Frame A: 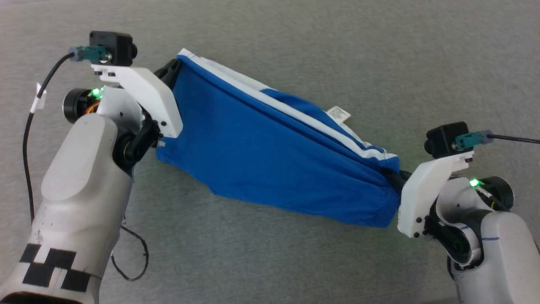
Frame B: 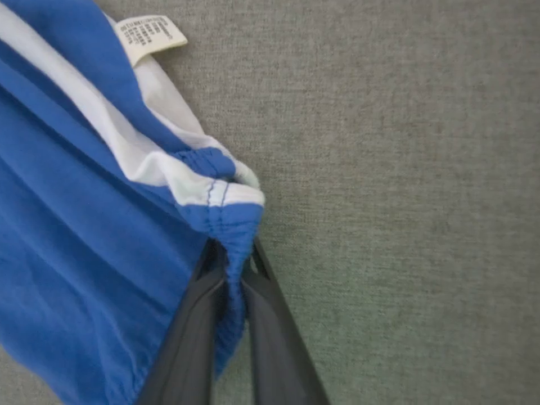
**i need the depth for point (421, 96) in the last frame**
11.8 cm

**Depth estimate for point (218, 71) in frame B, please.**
12.2 cm

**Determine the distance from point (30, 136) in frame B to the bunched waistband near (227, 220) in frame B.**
10.3 cm

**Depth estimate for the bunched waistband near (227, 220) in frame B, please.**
8.3 cm

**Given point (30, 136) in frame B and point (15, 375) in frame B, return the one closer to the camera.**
Point (30, 136) in frame B

